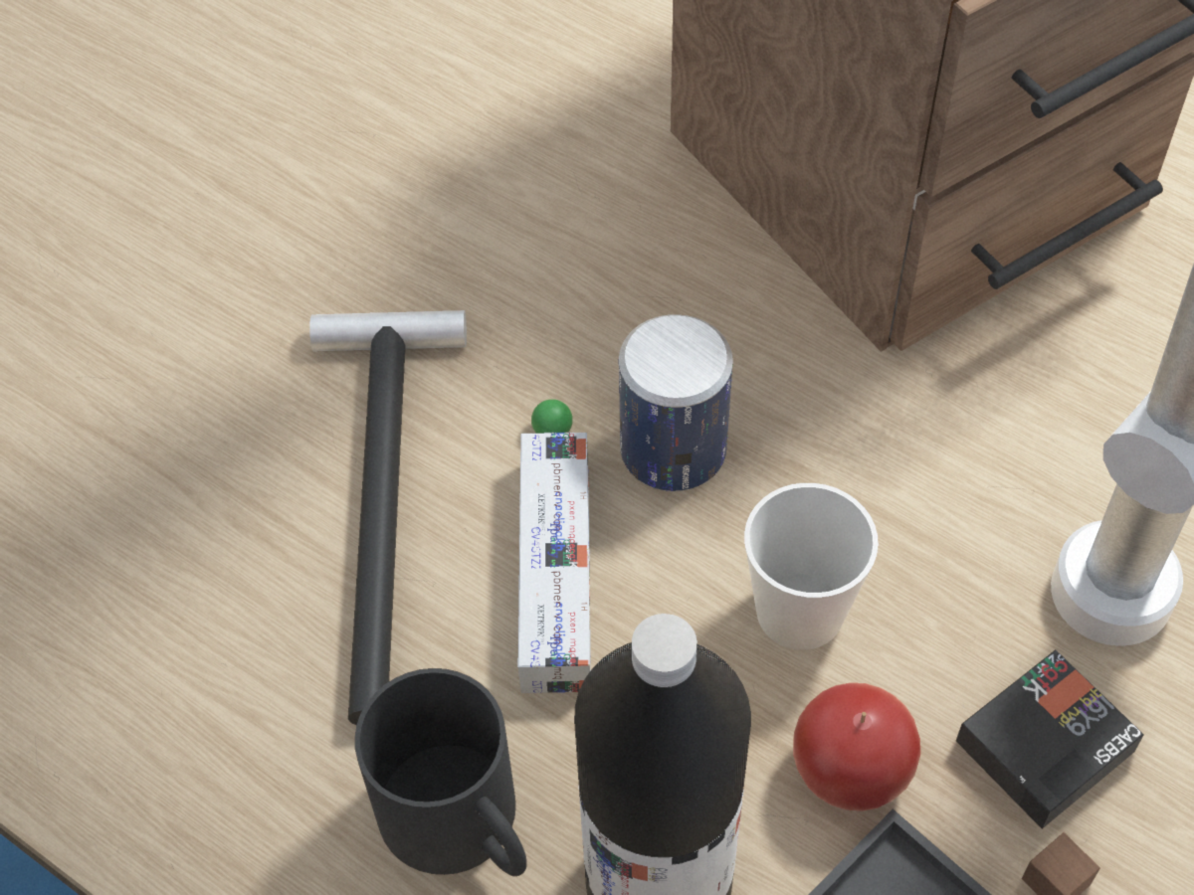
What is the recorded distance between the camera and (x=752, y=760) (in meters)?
1.145

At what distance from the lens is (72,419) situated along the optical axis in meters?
1.300

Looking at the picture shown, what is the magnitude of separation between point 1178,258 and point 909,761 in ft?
1.620

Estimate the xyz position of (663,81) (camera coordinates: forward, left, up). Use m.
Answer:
(1.472, -0.053, 0.295)

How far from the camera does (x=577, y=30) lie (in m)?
1.506

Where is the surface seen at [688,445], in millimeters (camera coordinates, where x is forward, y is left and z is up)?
(1205, -60, 2)

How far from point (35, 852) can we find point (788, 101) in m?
0.692

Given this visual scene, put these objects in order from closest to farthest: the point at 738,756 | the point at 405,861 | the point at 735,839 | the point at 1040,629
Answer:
the point at 738,756 → the point at 735,839 → the point at 405,861 → the point at 1040,629

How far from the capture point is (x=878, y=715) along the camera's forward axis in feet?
3.556

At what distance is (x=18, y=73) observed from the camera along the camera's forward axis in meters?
1.492

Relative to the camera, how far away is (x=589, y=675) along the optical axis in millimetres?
917

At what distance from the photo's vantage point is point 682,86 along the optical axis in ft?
4.540

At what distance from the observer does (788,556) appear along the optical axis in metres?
1.197

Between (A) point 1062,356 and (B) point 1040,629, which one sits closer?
(B) point 1040,629

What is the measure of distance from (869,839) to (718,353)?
320 millimetres

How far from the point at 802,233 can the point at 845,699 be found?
38.9 cm

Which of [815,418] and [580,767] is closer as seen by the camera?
[580,767]
